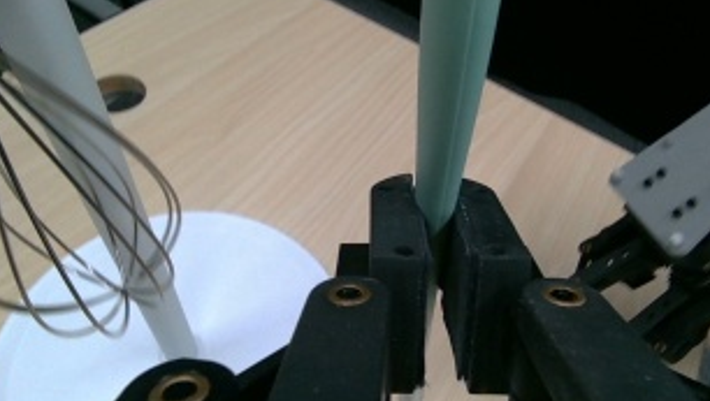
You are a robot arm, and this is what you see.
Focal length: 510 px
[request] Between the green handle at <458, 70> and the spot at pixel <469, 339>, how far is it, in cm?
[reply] 4.4
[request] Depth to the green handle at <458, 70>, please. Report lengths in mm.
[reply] 74
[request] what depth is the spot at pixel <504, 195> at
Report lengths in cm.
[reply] 42.6
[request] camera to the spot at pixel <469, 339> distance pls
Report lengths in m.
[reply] 0.084
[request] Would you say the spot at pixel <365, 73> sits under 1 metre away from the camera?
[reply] yep
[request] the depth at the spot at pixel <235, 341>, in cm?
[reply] 31.9
